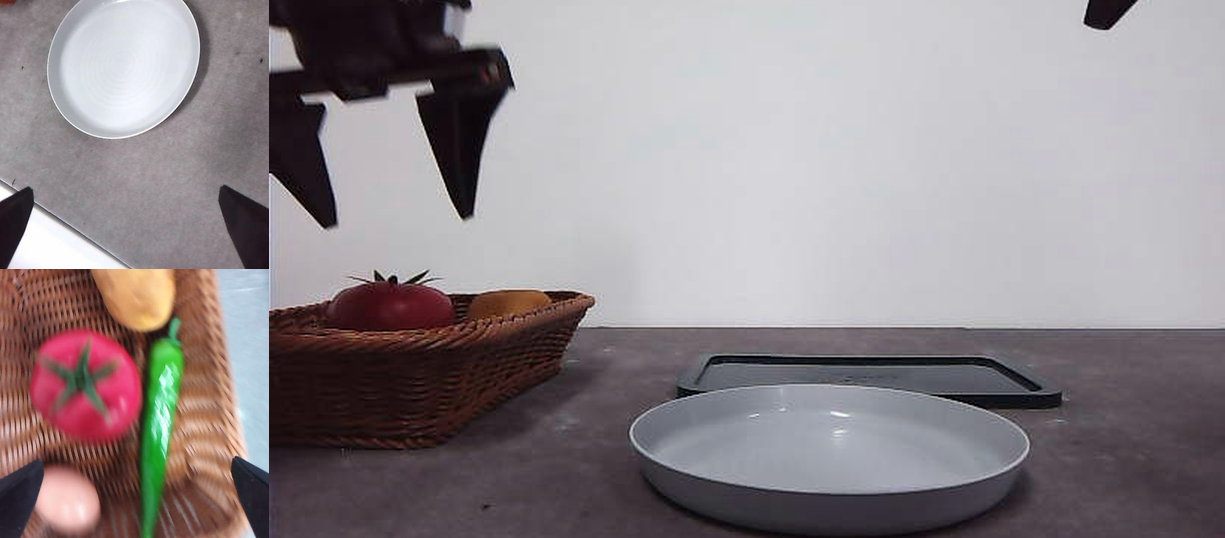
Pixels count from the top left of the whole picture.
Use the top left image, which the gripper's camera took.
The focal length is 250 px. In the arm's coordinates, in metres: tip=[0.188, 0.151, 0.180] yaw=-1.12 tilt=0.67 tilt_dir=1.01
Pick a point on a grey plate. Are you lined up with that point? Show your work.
Grey plate: pixel (125, 64)
Where the gripper would land if lowered straight down: (183, 187)
Offset right in the image ≈ -0.062 m
Offset up in the image ≈ 0.143 m
Image right, in the arm's axes = (cos(yaw), sin(yaw)) = (cos(-1.12), sin(-1.12)) = (0.436, -0.900)
Image up, in the arm's axes = (-sin(yaw), cos(yaw)) = (0.900, 0.436)
Move = offset right · image right + offset up · image up = -0.062 · (0.436, -0.900) + 0.143 · (0.900, 0.436) = (0.102, 0.118) m
Target = tip + move = (0.188, 0.151) + (0.102, 0.118) = (0.290, 0.269) m
Length of the move = √(0.102² + 0.118²) = 0.156 m
Lined up (within 0.02 m)? 0.156 ≥ 0.02, so no
